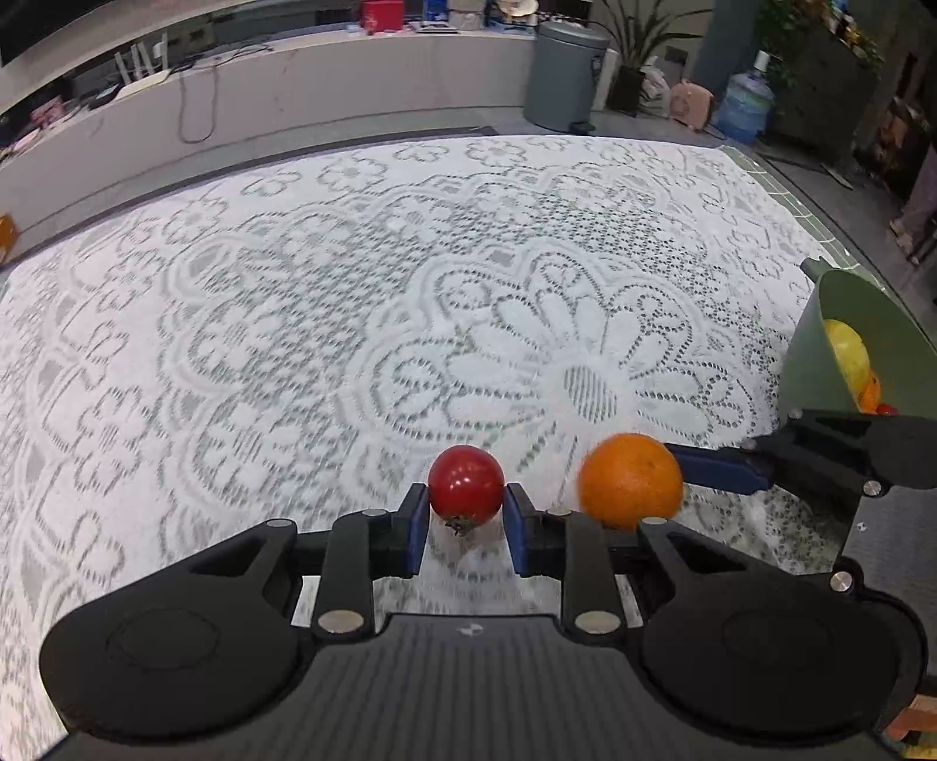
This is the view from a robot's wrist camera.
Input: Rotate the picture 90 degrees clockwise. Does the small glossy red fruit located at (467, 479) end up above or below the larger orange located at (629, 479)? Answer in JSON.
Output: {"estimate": "above"}
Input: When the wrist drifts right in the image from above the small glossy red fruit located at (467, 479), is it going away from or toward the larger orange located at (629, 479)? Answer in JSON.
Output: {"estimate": "toward"}
